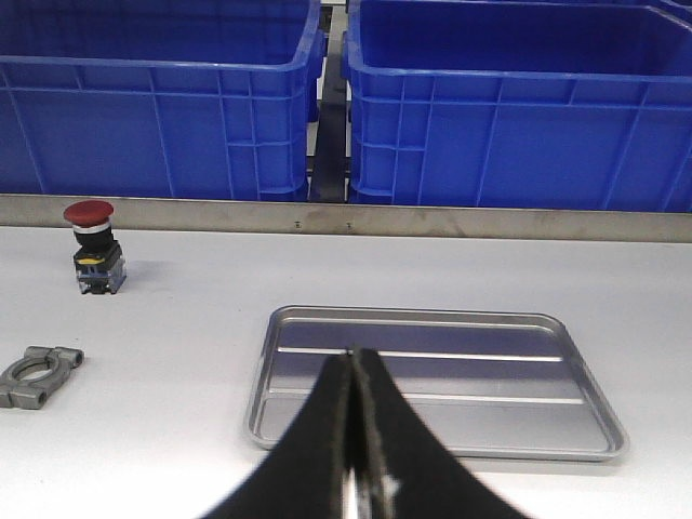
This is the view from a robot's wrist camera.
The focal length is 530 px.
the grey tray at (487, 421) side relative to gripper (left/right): right
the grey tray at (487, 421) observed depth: 0.35 metres
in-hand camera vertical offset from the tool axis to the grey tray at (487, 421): 0.16 metres down
